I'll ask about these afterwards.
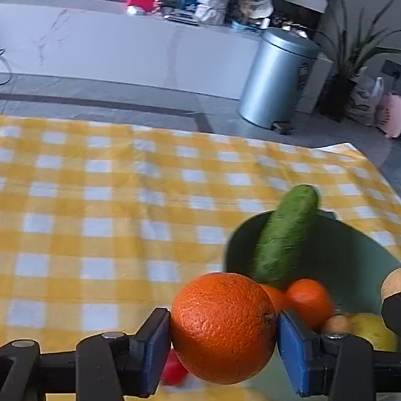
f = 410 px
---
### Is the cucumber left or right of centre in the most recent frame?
right

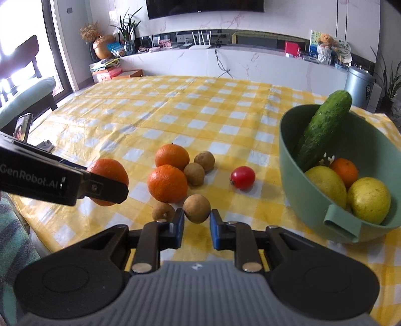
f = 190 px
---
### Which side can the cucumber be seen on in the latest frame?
right

